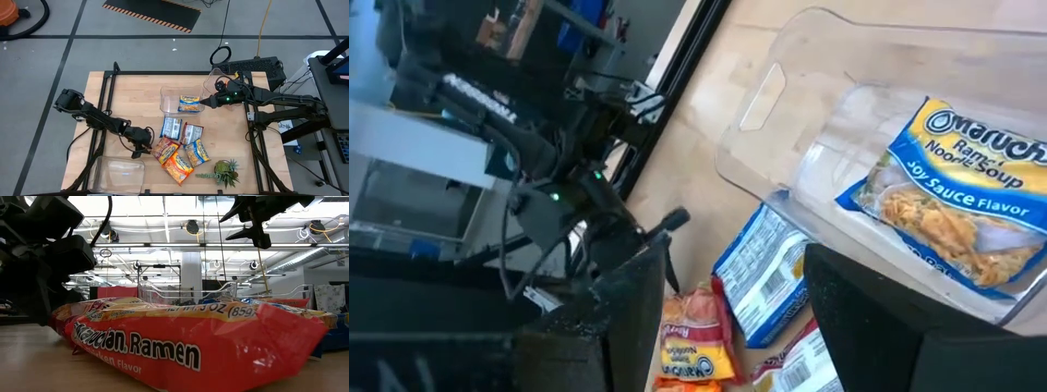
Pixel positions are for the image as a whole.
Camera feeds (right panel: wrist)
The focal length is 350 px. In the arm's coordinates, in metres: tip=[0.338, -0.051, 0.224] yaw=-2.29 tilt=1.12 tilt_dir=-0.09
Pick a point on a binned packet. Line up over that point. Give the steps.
Binned packet: at (954, 196)
Where the gripper would land: (973, 319)
Error right in the image ≈ 0.022 m (measured parallel to the ground, though from here the point appears left of the landing spot)
Error up in the image ≈ 0.075 m
Image right, in the arm's axes = (cos(yaw), sin(yaw)) = (cos(-2.29), sin(-2.29)) = (-0.659, -0.752)
Image up, in the arm's axes = (-sin(yaw), cos(yaw)) = (0.752, -0.659)
Move = error right × image right + error up × image up = 0.022 × (-0.659, -0.752) + 0.075 × (0.752, -0.659) = (0.042, -0.066) m
Goal = tip + move = (0.338, -0.051) + (0.042, -0.066) = (0.380, -0.117) m
Length of the move = √(0.042² + (-0.066)²) = 0.078 m
Lined up before moving (within 0.02 m)? 0.078 ≥ 0.02, so no
